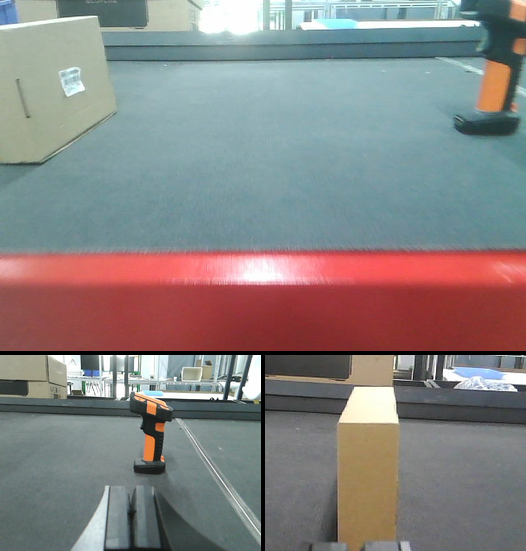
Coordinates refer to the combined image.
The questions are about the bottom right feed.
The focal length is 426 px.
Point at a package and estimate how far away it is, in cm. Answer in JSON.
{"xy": [368, 468], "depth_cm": 36.5}
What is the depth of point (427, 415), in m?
1.067
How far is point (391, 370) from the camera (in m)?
1.067
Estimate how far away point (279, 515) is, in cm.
51.7
